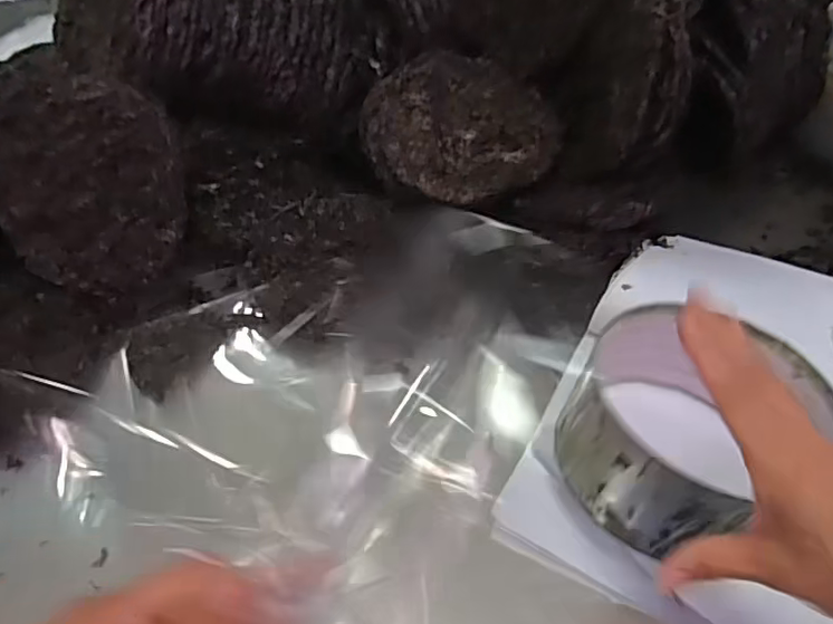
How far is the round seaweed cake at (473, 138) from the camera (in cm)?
71.9
